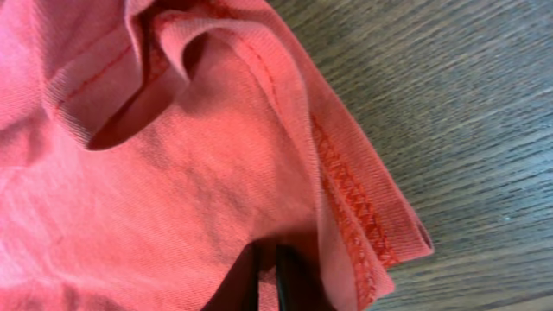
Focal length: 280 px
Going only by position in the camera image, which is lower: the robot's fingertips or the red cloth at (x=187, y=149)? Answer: The robot's fingertips.
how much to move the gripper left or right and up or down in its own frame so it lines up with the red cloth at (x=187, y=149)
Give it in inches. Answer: Left: 1.2 inches, then up: 1.3 inches.
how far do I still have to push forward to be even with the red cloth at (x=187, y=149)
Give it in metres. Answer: 0.016 metres.
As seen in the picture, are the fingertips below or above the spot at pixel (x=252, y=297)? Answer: Above.
